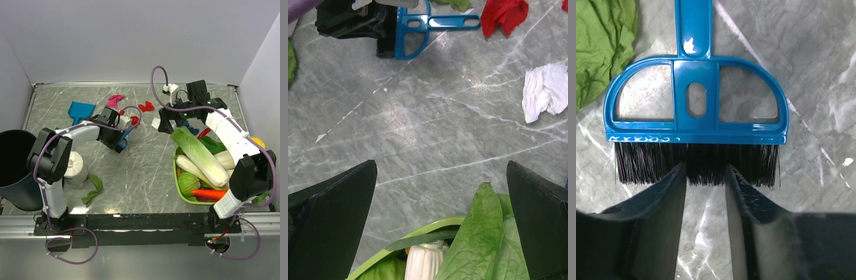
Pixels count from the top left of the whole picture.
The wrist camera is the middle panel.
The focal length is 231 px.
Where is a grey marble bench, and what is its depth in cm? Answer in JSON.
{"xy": [433, 117], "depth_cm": 34.1}
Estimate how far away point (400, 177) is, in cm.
35.4
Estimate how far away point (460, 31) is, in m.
0.33
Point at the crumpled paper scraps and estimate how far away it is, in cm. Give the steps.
Pixel: (505, 15)
Edges: (480, 19), (525, 19)
Size in pixels = 525 - 480 = 45 px
True size: about 6.3 cm
Distance from the camera = focal length * true size / size in pixels = 231 * 6.3 / 45 = 32.3 cm
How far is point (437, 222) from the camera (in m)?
0.26
